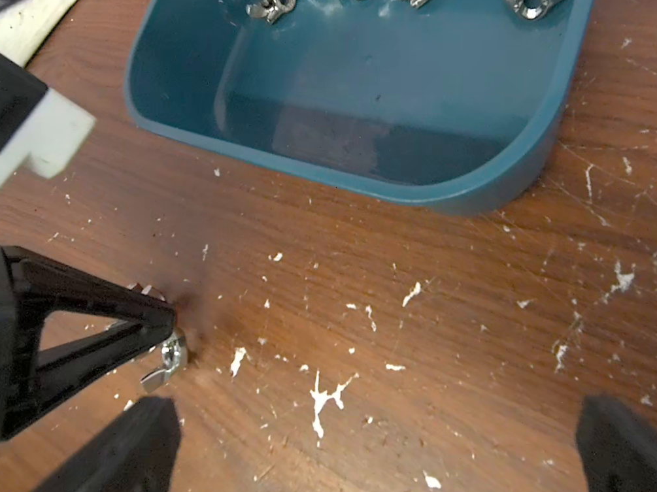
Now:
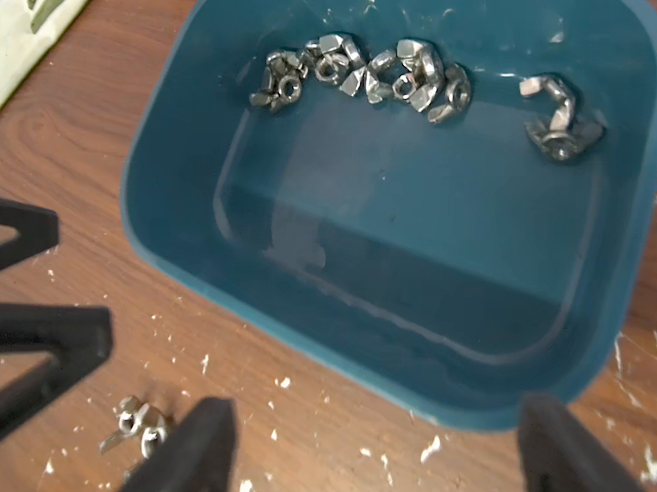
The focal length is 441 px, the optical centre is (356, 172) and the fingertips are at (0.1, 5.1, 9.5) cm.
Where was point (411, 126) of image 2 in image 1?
[396, 12]
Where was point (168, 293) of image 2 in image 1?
[172, 194]
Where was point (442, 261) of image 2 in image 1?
[424, 124]
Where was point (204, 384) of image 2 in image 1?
[203, 269]
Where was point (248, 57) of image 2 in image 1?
out of view
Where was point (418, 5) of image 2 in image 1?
out of view
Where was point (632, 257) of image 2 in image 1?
[569, 48]
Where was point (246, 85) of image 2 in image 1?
[244, 2]
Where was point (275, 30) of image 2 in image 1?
out of view
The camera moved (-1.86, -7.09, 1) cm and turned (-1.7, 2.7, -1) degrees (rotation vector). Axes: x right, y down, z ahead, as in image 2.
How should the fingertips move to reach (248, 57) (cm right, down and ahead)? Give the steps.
In image 1: out of view, so can't triangulate
Estimated depth ~ 29.2 cm
Right of the camera ~ -7.2 cm
Down from the camera ~ -7.1 cm
From the fingertips = (right, down, depth) - fingertips = (-7.2, -7.1, 29.2) - (0.1, 5.1, 9.5) = (-7.3, -12.2, 19.7) cm
Between the fingers? no
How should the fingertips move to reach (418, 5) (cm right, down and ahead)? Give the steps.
In image 1: out of view, so can't triangulate
Estimated depth ~ 21.9 cm
Right of the camera ~ 3.0 cm
Down from the camera ~ -7.8 cm
From the fingertips = (right, down, depth) - fingertips = (3.0, -7.8, 21.9) - (0.1, 5.1, 9.5) = (2.9, -12.9, 12.4) cm
Between the fingers? no
